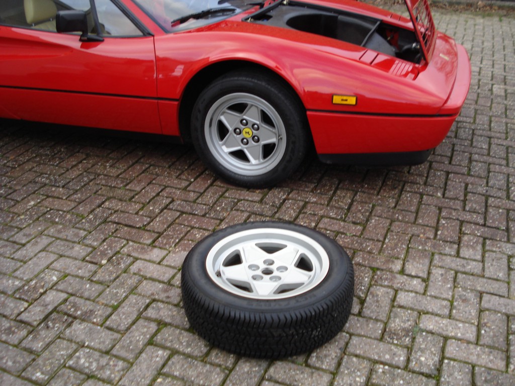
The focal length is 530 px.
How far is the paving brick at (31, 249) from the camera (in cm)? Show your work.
Endpoints: (18, 259), (47, 237)
Physical size ≈ 22.9 cm
Size in the image = √((47 − 18)² + (259 − 237)²) = 36 px
Depth = focal length × physical size ÷ size in the image = 530 × 22.9 ÷ 36 = 337.1 cm
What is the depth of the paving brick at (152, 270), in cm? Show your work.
Endpoints: (132, 265), (178, 277)
Physical size ≈ 27.9 cm
Size in the image = √((178 − 132)² + (277 − 265)²) = 48 px
Depth = focal length × physical size ÷ size in the image = 530 × 27.9 ÷ 48 = 308.1 cm
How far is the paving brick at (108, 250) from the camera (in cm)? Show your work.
Endpoints: (94, 263), (120, 238)
Physical size ≈ 22.0 cm
Size in the image = √((120 − 94)² + (263 − 238)²) = 36 px
Depth = focal length × physical size ÷ size in the image = 530 × 22.0 ÷ 36 = 323.9 cm
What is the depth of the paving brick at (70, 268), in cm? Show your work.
Endpoints: (53, 262), (93, 271)
Physical size ≈ 24.0 cm
Size in the image = √((93 − 53)² + (271 − 262)²) = 41 px
Depth = focal length × physical size ÷ size in the image = 530 × 24.0 ÷ 41 = 310.2 cm
